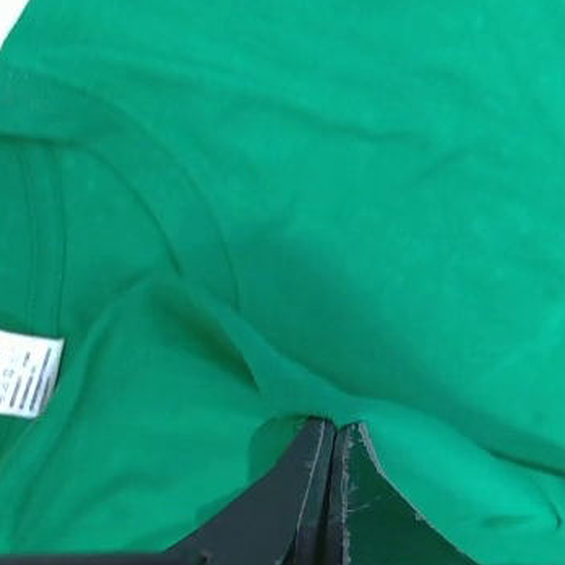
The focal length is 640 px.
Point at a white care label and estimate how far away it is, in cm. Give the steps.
Pixel: (15, 377)
Endpoints: (5, 413), (21, 335)
Span in pixels = √((21 − 5)² + (413 − 335)²) = 80 px
Actual span ≈ 2.9 cm
Depth = focal length × actual span / span in pixels = 640 × 2.9 / 80 = 23.2 cm
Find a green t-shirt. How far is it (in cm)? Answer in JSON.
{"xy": [460, 190], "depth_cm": 28.1}
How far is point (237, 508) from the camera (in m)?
0.091
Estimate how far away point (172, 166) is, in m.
0.238
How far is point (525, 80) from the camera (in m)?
0.284
